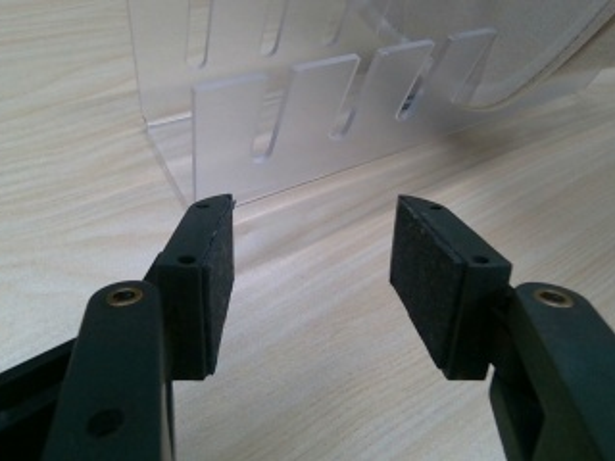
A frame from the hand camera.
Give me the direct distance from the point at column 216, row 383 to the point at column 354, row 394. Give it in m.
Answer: About 0.049 meters
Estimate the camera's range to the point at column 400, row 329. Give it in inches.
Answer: About 6.6 inches
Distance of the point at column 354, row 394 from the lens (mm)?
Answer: About 149 millimeters
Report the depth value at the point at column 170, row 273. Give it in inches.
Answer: About 3.0 inches
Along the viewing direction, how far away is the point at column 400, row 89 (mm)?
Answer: About 183 millimeters
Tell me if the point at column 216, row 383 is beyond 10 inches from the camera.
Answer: No
